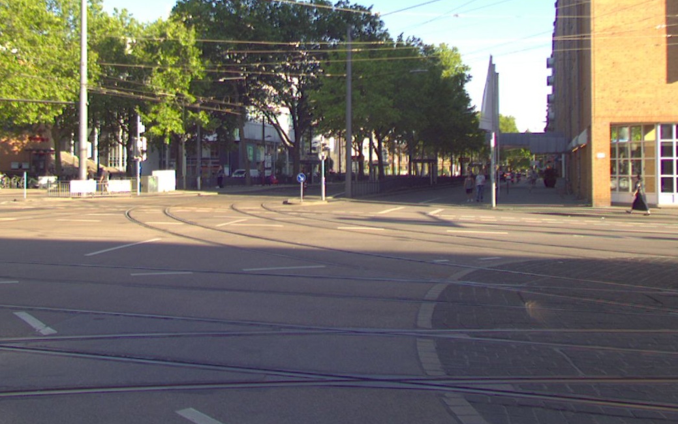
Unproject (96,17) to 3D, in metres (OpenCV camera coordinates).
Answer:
(-22.60, -17.58, 57.29)

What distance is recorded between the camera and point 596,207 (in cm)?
3218

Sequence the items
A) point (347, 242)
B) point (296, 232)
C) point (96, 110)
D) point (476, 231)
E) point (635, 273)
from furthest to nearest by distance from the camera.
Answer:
point (96, 110), point (476, 231), point (296, 232), point (347, 242), point (635, 273)

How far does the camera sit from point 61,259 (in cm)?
1106

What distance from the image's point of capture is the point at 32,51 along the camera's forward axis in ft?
170

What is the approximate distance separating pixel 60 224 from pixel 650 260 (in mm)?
14944

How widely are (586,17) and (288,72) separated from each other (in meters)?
31.2

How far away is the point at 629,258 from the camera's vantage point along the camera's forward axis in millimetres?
13267

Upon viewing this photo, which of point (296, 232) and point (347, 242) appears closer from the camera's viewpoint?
point (347, 242)

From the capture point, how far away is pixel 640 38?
31.5m

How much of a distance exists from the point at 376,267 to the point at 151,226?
9.78 m

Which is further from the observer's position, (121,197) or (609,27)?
(121,197)

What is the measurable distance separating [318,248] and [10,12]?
4945 cm

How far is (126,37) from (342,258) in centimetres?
6165

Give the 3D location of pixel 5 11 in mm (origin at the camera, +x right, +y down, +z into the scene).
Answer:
(-27545, -16035, 49738)

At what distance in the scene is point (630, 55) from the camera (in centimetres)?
3157

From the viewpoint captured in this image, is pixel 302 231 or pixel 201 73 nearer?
pixel 302 231

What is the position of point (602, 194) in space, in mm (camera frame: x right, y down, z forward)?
(12024, -904, 32122)

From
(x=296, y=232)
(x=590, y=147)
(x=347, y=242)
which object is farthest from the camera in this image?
(x=590, y=147)

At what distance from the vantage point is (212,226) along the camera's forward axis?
1904 centimetres

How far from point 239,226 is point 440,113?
4860 centimetres

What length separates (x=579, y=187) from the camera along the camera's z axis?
42339 mm

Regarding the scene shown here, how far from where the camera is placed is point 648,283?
1004cm
